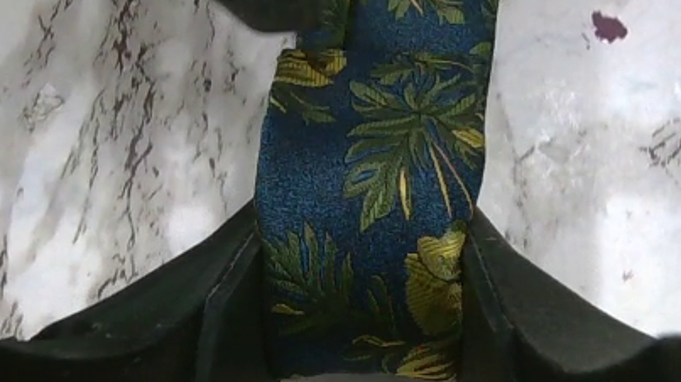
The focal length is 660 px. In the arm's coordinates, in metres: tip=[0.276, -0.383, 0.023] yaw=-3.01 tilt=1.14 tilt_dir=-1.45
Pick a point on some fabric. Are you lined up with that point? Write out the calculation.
Fabric: at (370, 141)
Where the gripper would land if lowered straight down: (371, 214)
Offset right in the picture ≈ 0.001 m
Offset up in the picture ≈ 0.007 m
Picture right, in the arm's axes = (cos(yaw), sin(yaw)) = (cos(-3.01), sin(-3.01)) = (-0.991, -0.131)
Picture up, in the arm's axes = (-sin(yaw), cos(yaw)) = (0.131, -0.991)
Move = offset right · picture right + offset up · picture up = 0.001 · (-0.991, -0.131) + 0.007 · (0.131, -0.991) = (0.000, -0.007) m
Target = tip + move = (0.276, -0.383) + (0.000, -0.007) = (0.276, -0.390) m
Length of the move = √(0.000² + (-0.007)²) = 0.007 m
Lined up (within 0.02 m)? 0.007 < 0.02, so yes
